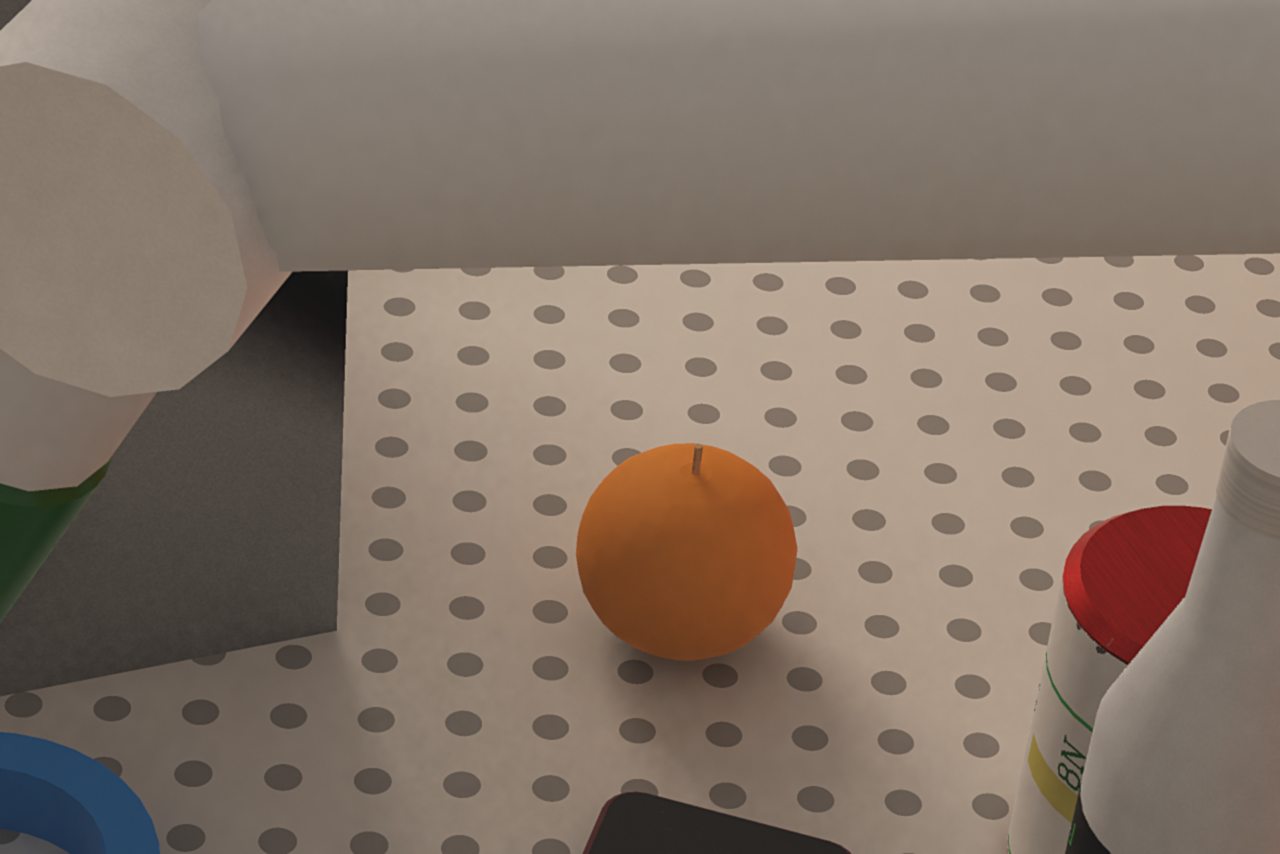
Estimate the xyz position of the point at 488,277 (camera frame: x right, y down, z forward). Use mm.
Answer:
(-53, -53, 1166)

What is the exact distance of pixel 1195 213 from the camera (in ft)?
1.57

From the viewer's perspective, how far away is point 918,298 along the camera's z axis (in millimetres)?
1177

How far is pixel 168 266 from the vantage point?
56.3cm

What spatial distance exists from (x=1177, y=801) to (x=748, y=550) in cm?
22.7

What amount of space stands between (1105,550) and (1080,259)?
0.32 metres

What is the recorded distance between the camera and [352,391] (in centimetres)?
110.9

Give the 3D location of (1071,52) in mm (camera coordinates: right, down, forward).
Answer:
(62, -54, 479)

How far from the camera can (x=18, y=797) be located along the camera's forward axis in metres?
0.93

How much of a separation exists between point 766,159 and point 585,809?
483 millimetres

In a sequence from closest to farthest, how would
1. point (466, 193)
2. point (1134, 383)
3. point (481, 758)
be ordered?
1. point (466, 193)
2. point (481, 758)
3. point (1134, 383)

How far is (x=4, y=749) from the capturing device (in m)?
0.93

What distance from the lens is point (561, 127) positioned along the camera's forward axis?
522 mm

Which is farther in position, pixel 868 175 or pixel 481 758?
pixel 481 758

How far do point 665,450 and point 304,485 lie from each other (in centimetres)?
11.0

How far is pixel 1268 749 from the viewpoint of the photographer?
77.5cm

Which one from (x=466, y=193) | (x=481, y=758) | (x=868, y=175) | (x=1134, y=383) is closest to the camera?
(x=868, y=175)

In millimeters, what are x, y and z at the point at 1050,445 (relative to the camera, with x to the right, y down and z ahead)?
(138, 6, 1116)

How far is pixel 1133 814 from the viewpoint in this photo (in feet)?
2.60

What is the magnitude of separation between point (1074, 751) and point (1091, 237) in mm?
428

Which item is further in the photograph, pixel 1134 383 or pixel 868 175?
pixel 1134 383

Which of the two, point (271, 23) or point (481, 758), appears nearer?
point (271, 23)

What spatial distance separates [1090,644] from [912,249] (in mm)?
387
